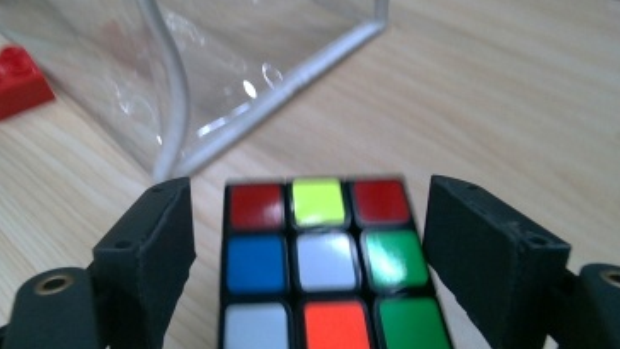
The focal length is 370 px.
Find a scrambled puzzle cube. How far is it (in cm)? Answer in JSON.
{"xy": [324, 269], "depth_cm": 10.2}
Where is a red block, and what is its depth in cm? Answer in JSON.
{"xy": [5, 75], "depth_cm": 19.5}
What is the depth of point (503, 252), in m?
0.067
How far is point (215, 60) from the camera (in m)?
0.238
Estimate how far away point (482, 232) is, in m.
0.073
